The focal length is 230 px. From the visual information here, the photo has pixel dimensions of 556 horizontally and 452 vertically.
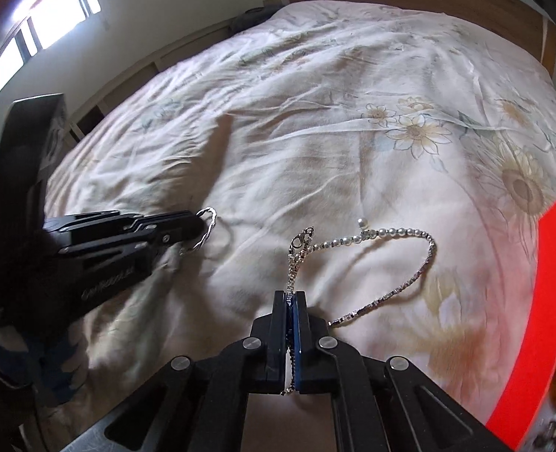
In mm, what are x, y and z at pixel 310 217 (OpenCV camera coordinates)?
(20, -5, 145)

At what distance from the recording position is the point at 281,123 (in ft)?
0.632

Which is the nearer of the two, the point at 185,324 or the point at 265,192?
the point at 185,324

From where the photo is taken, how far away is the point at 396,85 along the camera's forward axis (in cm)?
21.8

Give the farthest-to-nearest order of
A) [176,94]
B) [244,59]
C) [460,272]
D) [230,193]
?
[244,59] → [176,94] → [230,193] → [460,272]

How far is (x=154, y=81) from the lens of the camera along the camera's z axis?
59.3 centimetres

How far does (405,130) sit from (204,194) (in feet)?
0.592

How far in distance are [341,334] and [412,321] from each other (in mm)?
38

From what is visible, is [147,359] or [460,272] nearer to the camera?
[460,272]

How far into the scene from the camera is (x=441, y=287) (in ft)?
0.311

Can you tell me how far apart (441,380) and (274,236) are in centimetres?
13.1

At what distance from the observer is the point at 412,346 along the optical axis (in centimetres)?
8.7

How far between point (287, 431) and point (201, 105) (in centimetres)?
34.6

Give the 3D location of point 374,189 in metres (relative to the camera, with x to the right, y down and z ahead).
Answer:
(0.066, -0.026, 0.146)

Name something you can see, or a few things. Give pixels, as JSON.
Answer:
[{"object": "window", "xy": [42, 19]}]

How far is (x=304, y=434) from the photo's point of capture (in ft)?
0.257

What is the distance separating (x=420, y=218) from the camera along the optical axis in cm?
12.0

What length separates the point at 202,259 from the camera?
0.499ft
